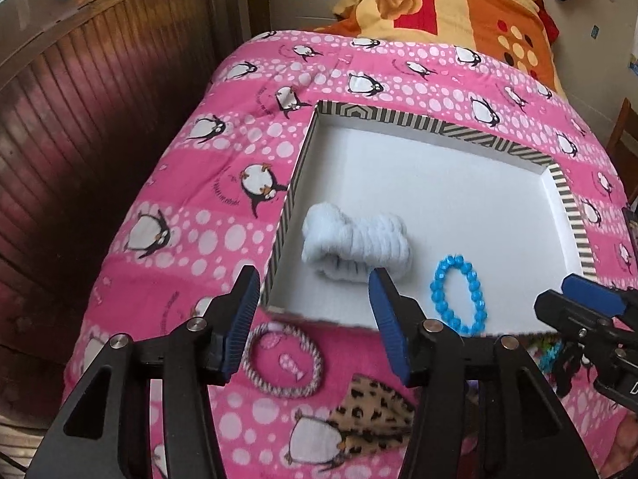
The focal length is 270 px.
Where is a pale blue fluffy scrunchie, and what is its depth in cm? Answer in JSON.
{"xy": [355, 239], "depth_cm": 17.6}
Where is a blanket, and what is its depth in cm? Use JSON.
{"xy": [193, 195], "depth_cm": 24.6}
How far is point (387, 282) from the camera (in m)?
0.103
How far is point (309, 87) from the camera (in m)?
0.353
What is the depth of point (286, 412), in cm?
15.0
